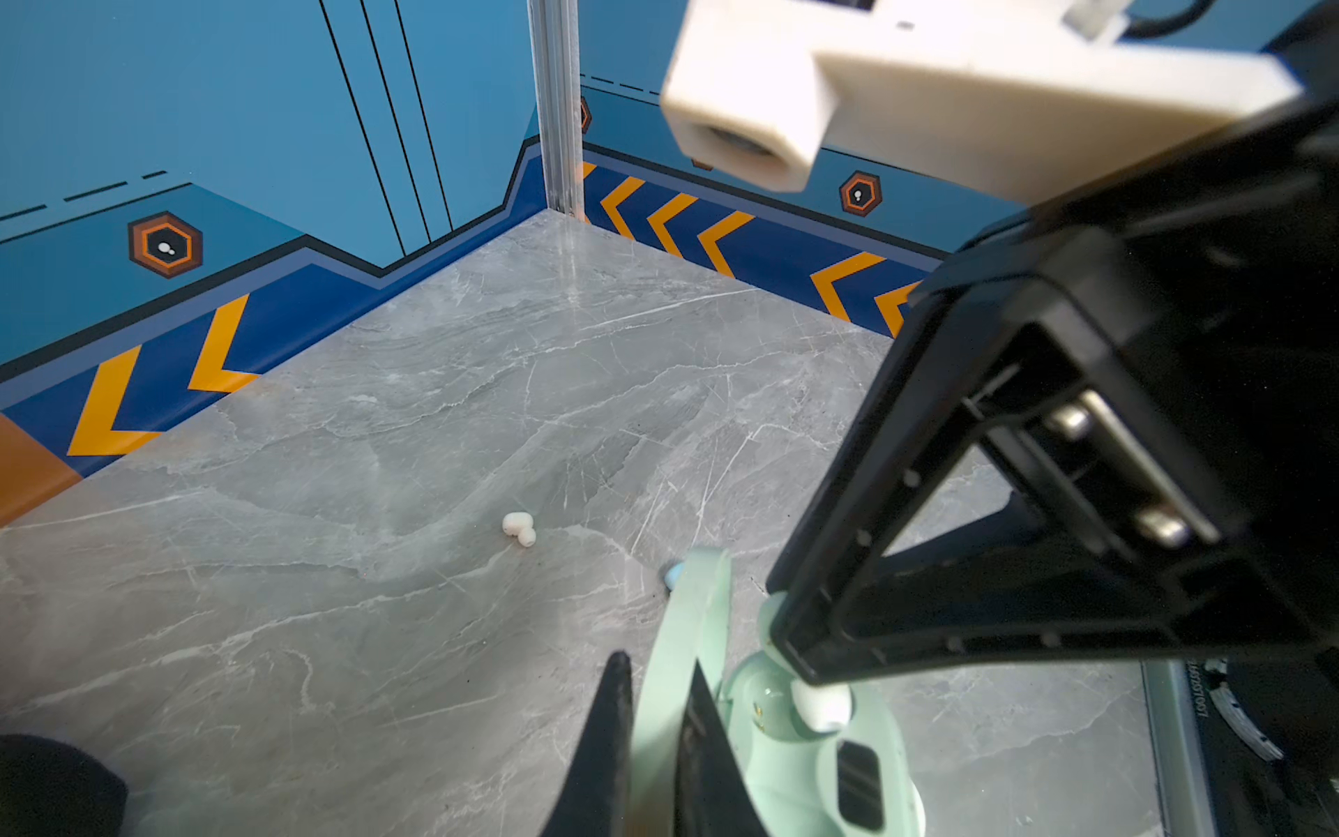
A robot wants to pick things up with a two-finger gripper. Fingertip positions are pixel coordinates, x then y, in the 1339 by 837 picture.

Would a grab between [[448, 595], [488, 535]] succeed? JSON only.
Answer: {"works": false, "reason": "misses"}

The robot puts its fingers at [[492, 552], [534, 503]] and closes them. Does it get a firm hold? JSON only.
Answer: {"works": true}

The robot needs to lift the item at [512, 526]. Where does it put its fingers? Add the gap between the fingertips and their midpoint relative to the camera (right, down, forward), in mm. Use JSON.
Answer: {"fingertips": [[505, 554], [538, 511]], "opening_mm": 38, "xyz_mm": [-95, 84, 342]}

